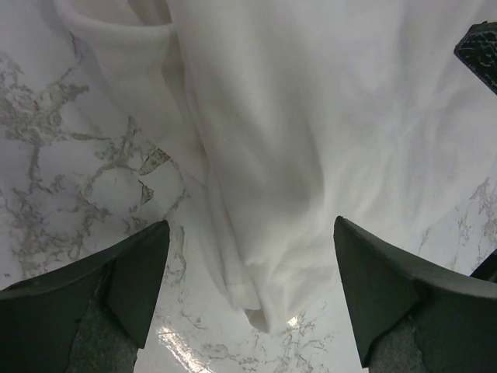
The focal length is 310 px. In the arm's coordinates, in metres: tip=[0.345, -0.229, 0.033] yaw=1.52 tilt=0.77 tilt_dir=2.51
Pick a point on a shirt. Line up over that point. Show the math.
Shirt: pixel (256, 233)
Where the gripper would land: (249, 225)
Gap right in the image ~ 0.004 m
Gap up in the image ~ -0.005 m
Image right, in the arm's axes = (cos(yaw), sin(yaw)) = (cos(1.52), sin(1.52)) = (0.051, 0.999)
Image up, in the arm's axes = (-sin(yaw), cos(yaw)) = (-0.999, 0.051)
Move = gap right * image right + gap up * image up = 0.004 * (0.051, 0.999) + (-0.005) * (-0.999, 0.051) = (0.005, 0.004) m
Target = tip + move = (0.345, -0.229) + (0.005, 0.004) = (0.350, -0.225) m
Distance to move = sqrt(0.005**2 + 0.004**2) = 0.006 m
Already lined up (within 0.02 m)? 0.006 < 0.02, so yes
